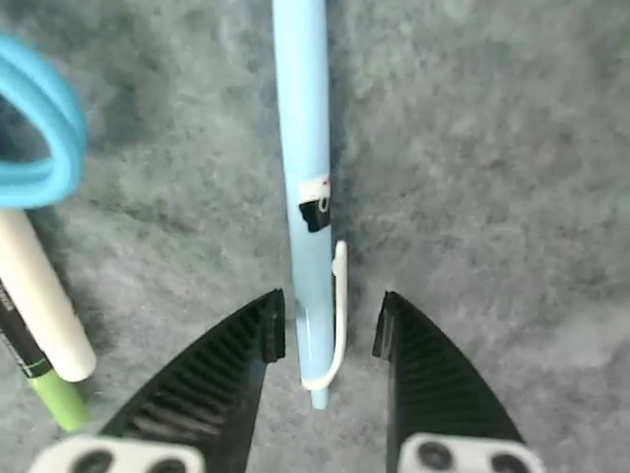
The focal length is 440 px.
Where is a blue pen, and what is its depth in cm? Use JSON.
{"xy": [298, 20], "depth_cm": 9.6}
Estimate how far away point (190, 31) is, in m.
0.111
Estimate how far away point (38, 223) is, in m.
0.131
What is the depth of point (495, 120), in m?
0.114
